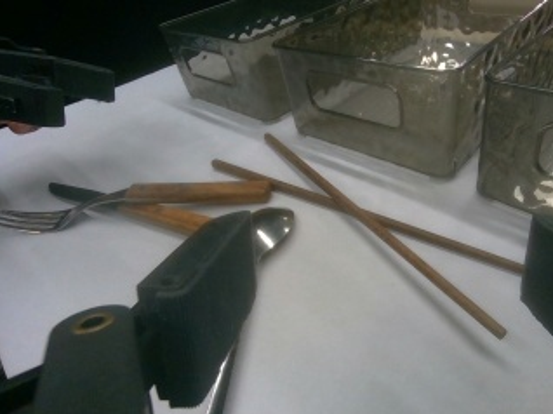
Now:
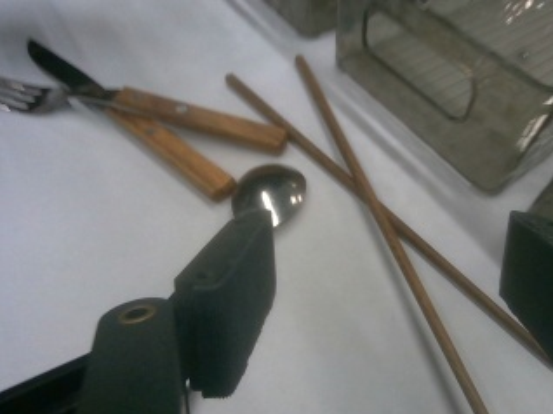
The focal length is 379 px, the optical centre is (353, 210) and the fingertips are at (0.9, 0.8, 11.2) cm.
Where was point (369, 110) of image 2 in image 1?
[333, 154]
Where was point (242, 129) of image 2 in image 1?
[232, 188]
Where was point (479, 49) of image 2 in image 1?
[392, 68]
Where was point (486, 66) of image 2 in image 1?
[400, 78]
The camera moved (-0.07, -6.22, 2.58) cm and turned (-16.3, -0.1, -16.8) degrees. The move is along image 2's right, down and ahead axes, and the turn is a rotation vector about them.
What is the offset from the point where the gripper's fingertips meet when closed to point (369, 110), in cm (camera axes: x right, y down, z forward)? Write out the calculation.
Same point in image 1: (333, 154)
Lens distortion: small
With the camera's turn undone = (333, 154) rotated by (16.3, 0.1, 16.8) degrees = (367, 34)
Shift in y = 34 − 110 = -76 px
Pixels from centre = 34 − 210 = -176 px
Depth = (focal length × move down − pixels from centre × move ahead) / shift = (379 × (-6.22) − (-176) × 2.58) / (-76) = (-2357.38 − (-454.08)) / (-76) = -1903.3 / (-76) = 25.0 cm
Right of the camera = (x − centre x) × depth / focal length = (369 − 353) × 25.0 / 379 = 1.1 cm
Down from the camera = (y − centre y) × depth / focal length = (110 − 210) × 25.0 / 379 = -6.6 cm
Offset = (right, down, depth) − fingertips = (1.1, -6.6, 25.0) − (0.9, 0.8, 11.2) = (0.2, -7.4, 13.8) cm
Between the fingers? no
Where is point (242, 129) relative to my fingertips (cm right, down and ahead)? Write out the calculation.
Same point in image 1: (232, 188)
Lens distortion: small
With the camera's turn undone = (232, 188) rotated by (16.3, 0.1, 16.8) degrees = (253, 39)
Shift in y = 39 − 129 = -90 px
Pixels from centre = 39 − 210 = -171 px
Depth = (focal length × move down − pixels from centre × move ahead) / shift = (379 × (-6.22) − (-171) × 2.58) / (-90) = (-2357.38 − (-441.18)) / (-90) = -1916.2 / (-90) = 21.3 cm
Right of the camera = (x − centre x) × depth / focal length = (242 − 353) × 21.3 / 379 = -6.2 cm
Down from the camera = (y − centre y) × depth / focal length = (129 − 210) × 21.3 / 379 = -4.6 cm
Offset = (right, down, depth) − fingertips = (-6.2, -4.6, 21.3) − (0.9, 0.8, 11.2) = (-7.1, -5.4, 10.1) cm
Between the fingers? no
